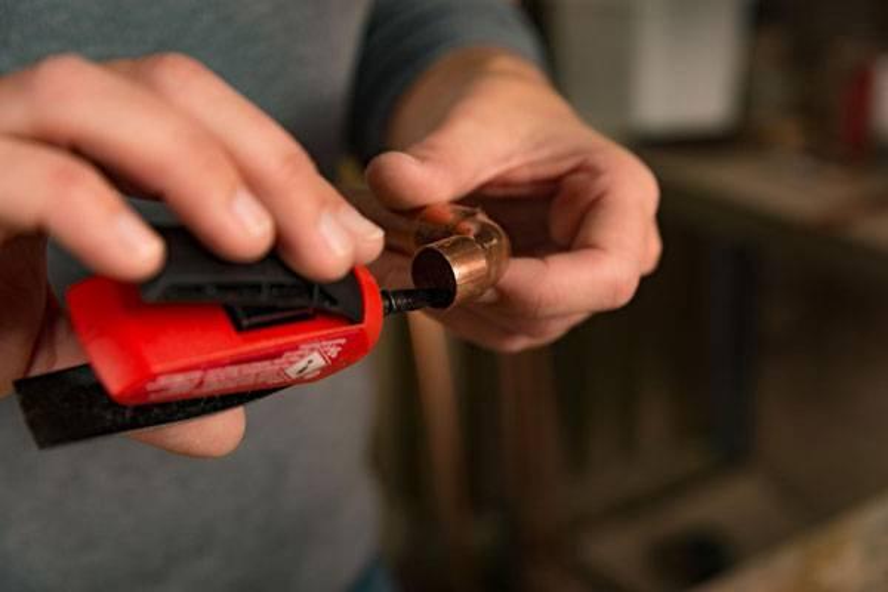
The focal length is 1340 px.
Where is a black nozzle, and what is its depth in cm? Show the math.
Location: (415, 299)
Opposite edges: (382, 302), (452, 296)
Apparent span = √((452 − 382)² + (302 − 296)²) = 70 px
Actual span ≈ 1.8 cm
Distance = focal length × actual span / apparent span = 1340 × 1.8 / 70 = 34.5 cm
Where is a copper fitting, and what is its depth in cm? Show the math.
Location: (443, 244)
Opposite edges: (344, 193), (502, 273)
Apparent span = √((502 − 344)² + (273 − 193)²) = 177 px
Actual span ≈ 4.9 cm
Distance = focal length × actual span / apparent span = 1340 × 4.9 / 177 = 37.1 cm
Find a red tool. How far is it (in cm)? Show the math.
Location: (204, 341)
Opposite edges: (18, 388), (450, 293)
Apparent span = √((450 − 18)² + (388 − 293)²) = 442 px
Actual span ≈ 9.9 cm
Distance = focal length × actual span / apparent span = 1340 × 9.9 / 442 = 30.0 cm
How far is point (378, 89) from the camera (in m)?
0.506
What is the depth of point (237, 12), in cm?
41.9
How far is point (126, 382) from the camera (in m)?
0.284
